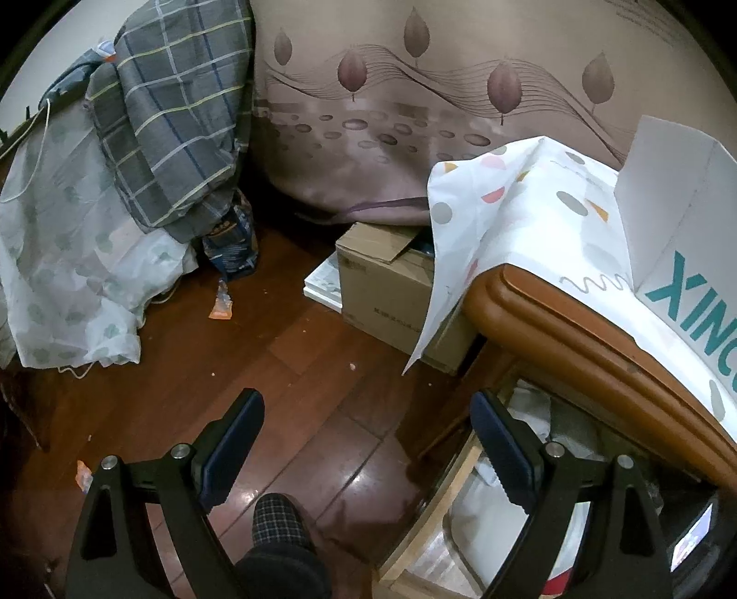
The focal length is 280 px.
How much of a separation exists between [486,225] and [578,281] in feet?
0.856

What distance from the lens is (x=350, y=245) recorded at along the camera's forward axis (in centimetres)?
52.3

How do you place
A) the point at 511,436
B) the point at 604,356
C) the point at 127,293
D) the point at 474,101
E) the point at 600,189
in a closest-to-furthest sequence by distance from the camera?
the point at 511,436 < the point at 604,356 < the point at 600,189 < the point at 474,101 < the point at 127,293

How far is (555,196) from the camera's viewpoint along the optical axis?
185mm

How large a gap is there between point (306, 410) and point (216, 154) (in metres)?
0.652

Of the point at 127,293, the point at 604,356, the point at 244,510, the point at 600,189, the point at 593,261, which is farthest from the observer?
the point at 127,293

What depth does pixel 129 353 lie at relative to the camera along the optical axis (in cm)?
58.7

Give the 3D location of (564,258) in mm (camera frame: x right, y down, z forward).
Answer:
(115, -31, 138)

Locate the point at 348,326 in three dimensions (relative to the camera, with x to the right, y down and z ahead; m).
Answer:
(-0.053, 0.036, 0.705)

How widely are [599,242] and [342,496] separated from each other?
555 mm

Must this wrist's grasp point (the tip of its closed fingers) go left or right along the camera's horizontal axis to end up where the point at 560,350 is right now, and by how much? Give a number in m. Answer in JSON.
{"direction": "right", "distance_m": 0.096}

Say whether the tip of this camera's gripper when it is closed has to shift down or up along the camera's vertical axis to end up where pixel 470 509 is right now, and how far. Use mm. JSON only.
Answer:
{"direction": "down", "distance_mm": 169}

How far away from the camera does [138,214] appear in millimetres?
570

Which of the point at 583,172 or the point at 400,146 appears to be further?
the point at 400,146

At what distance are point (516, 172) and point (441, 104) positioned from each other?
0.178 metres

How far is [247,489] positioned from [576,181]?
0.718 meters

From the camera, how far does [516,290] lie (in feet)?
0.420

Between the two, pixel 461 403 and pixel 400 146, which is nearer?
pixel 461 403

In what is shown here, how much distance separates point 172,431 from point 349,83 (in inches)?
33.33

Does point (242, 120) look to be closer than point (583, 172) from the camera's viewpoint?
No

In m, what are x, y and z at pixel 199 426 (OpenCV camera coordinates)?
(-0.390, 0.263, 0.533)

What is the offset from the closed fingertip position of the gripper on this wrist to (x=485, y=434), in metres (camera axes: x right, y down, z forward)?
(0.043, 0.010, -0.039)

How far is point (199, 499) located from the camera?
5.3 cm

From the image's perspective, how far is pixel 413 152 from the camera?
0.473 meters

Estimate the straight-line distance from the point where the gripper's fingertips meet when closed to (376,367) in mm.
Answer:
515

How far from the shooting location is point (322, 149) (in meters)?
0.557

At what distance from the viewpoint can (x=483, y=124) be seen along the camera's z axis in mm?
369
